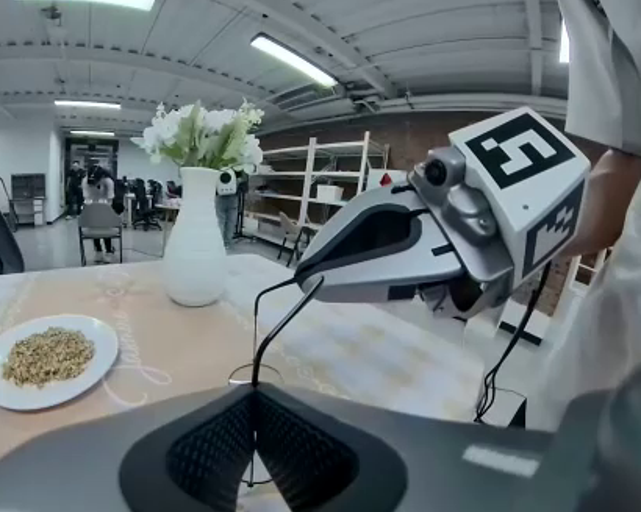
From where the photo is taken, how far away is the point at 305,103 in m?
3.846

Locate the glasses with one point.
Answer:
(274, 328)

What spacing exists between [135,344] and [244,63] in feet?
13.476

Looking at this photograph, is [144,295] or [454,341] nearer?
[144,295]

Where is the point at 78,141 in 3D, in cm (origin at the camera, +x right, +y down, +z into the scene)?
(-554.6, -300.3, 343.5)

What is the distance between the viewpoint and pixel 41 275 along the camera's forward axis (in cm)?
24.0

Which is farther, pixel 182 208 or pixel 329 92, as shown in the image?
pixel 329 92

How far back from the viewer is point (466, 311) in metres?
0.160

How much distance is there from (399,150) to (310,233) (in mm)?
1929

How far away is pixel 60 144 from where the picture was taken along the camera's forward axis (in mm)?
3092

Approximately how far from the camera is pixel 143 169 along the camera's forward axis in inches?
170.16

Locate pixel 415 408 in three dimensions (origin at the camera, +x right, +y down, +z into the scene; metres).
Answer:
(0.105, 0.152, 0.220)

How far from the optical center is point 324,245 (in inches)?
6.86

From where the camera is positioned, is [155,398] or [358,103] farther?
[358,103]

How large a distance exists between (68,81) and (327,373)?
18.027ft

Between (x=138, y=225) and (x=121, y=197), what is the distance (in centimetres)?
75.7

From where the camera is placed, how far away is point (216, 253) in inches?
12.50

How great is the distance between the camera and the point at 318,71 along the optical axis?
2.530 metres
